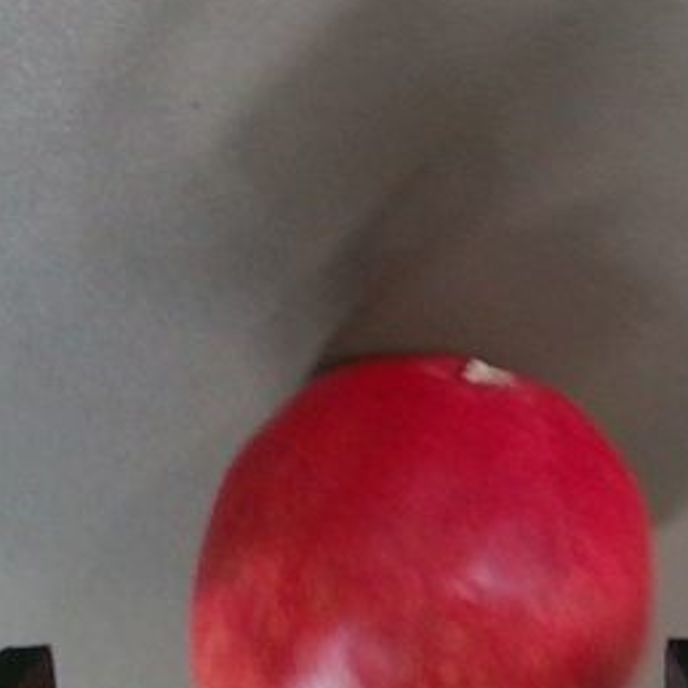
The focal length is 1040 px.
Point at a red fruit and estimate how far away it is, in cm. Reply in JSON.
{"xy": [420, 593], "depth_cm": 13.7}
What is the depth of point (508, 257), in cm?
17.9
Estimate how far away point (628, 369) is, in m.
0.191
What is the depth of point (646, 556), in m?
0.158
